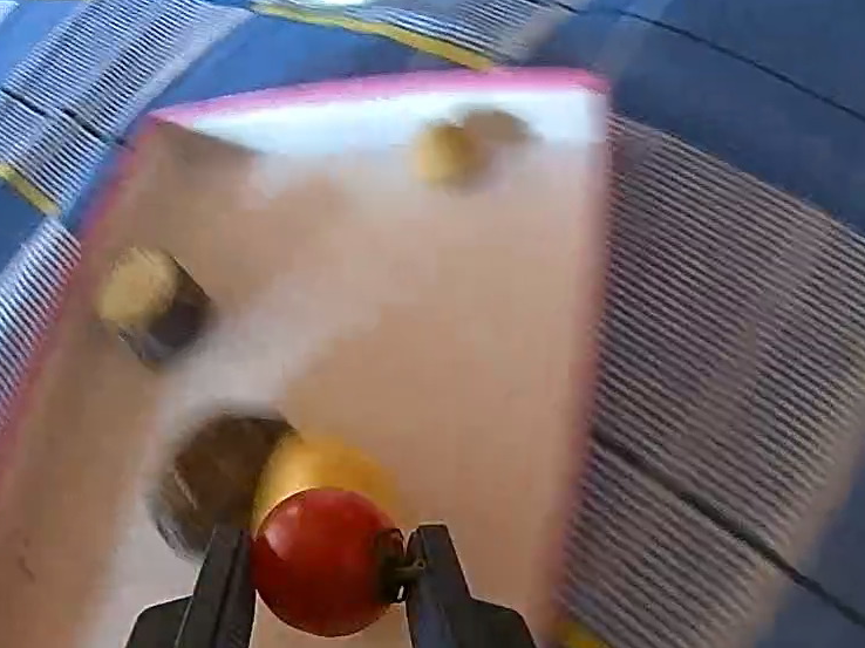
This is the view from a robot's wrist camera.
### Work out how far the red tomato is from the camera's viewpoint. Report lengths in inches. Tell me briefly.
Approximately 4 inches.

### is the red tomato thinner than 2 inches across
Yes

